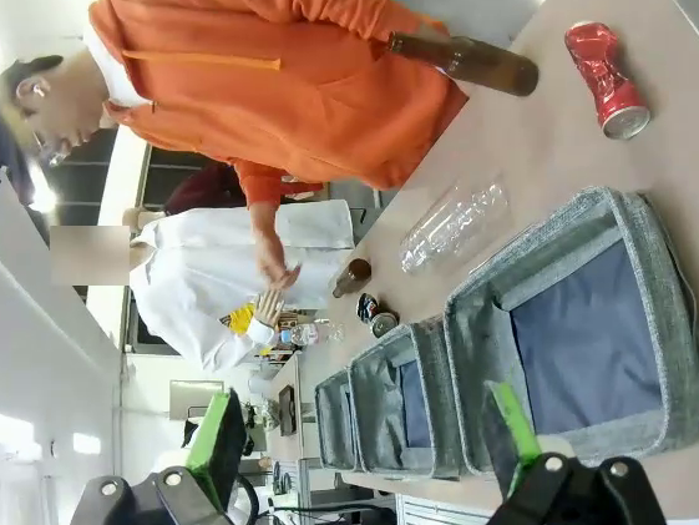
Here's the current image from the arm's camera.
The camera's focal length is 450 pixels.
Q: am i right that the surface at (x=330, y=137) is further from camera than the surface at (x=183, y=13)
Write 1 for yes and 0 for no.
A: 1
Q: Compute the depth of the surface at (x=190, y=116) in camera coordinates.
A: That's 28.1 inches.
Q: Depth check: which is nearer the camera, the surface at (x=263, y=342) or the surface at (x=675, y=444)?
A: The surface at (x=675, y=444) sits closer.
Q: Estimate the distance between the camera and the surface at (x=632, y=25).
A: Depth: 13.8 inches.
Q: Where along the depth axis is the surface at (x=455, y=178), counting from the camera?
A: Roughly 27.5 inches from the viewpoint.
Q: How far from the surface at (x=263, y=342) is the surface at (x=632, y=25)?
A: Somewhere around 49.0 inches.
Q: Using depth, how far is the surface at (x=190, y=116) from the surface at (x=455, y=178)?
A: approx 18.0 inches
